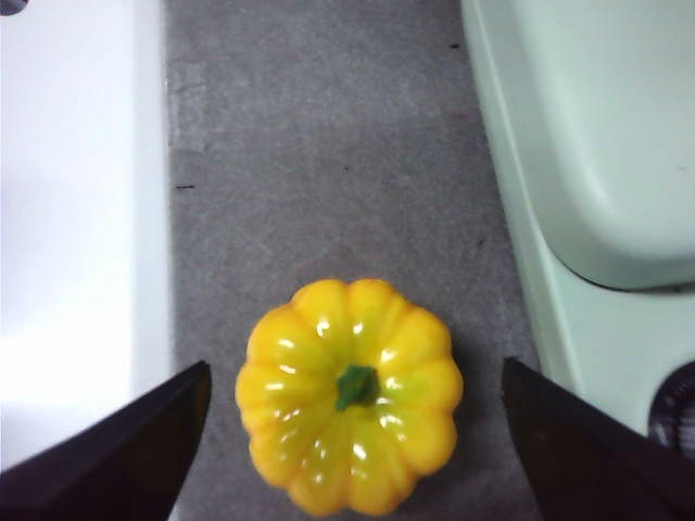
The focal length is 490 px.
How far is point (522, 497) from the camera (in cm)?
19.5
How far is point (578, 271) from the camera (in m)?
0.16
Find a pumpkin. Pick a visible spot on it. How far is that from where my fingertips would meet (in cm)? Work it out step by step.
Where the fingertips would meet: at (359, 376), depth ≈ 12.3 cm
Pumpkin: at (350, 394), depth ≈ 15.0 cm
Forward = object depth − fingertip depth = 15.0 − 12.3 = 2.7 cm
Right of the fingertips ≈ -0.3 cm
Down from the fingertips ≈ 1.2 cm
Total distance = √(forward² + right² + down²) = √(2.7² + (-0.3)² + 1.2²) = 3.0 cm
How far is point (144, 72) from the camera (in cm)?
25.9
